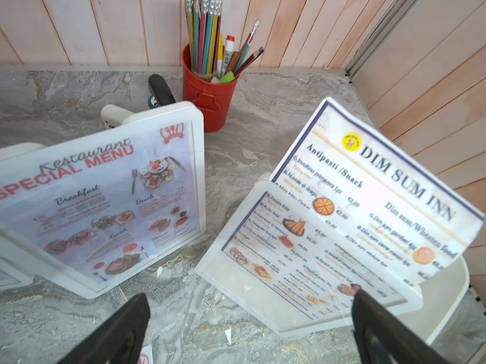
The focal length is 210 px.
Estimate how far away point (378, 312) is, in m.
0.077
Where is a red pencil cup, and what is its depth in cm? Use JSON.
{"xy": [210, 96], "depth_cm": 33.2}
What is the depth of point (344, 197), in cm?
15.1
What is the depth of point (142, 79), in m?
0.416
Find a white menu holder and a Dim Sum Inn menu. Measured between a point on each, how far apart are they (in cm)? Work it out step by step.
White menu holder: pixel (82, 208), depth: about 16.6 cm
Dim Sum Inn menu: pixel (344, 172), depth: about 14.5 cm
Gap in the image plane: about 20.1 cm
Depth gap = 16.6 - 14.5 = 2.1 cm
Distance = sqrt(gap in the image plane^2 + depth gap^2) = sqrt(20.1^2 + 2.1^2) = 20.2 cm
